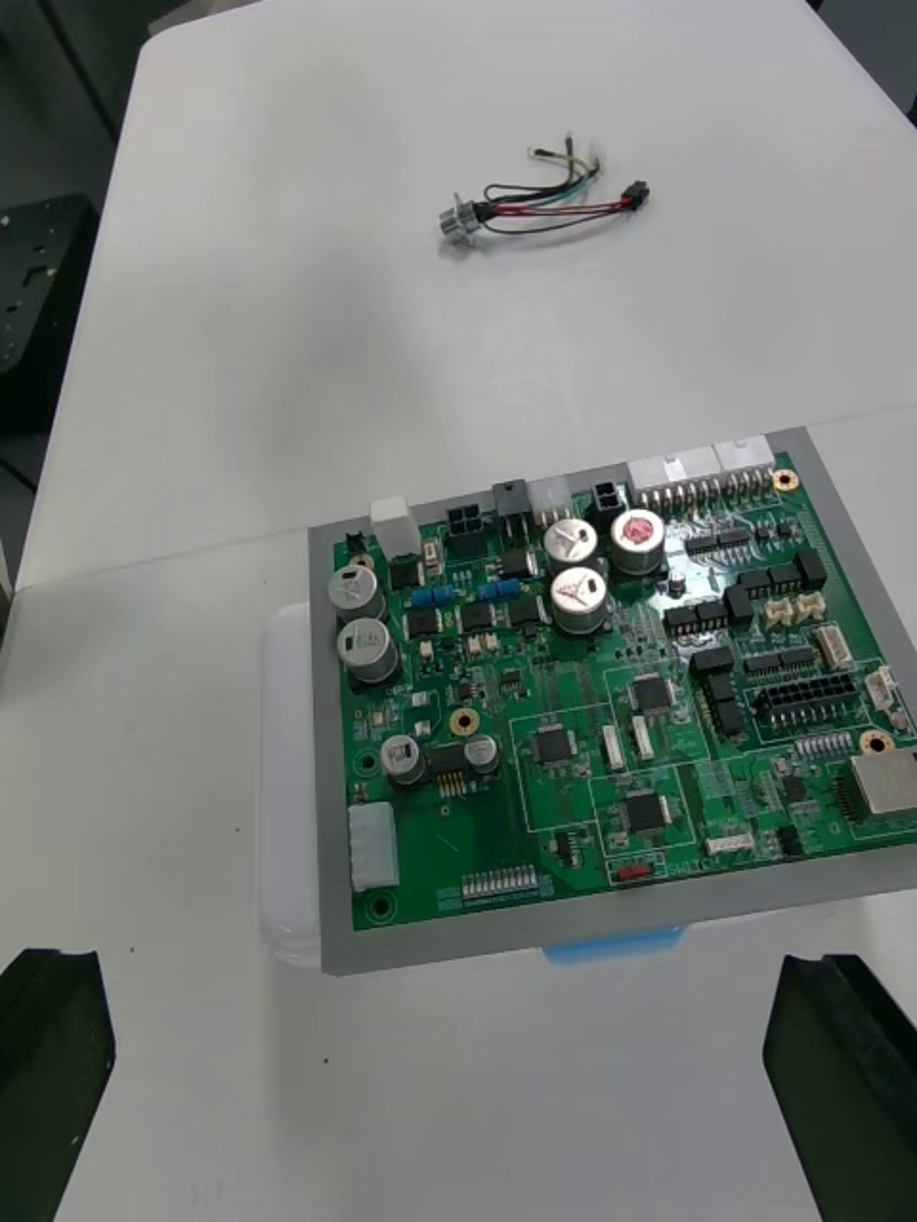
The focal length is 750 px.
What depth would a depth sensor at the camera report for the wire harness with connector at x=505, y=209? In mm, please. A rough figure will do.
616 millimetres
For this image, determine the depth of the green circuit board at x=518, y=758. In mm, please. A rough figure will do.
237 millimetres
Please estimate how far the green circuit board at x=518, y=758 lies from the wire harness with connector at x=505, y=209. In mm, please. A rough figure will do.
537 millimetres
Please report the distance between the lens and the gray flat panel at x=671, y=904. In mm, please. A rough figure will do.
208 millimetres
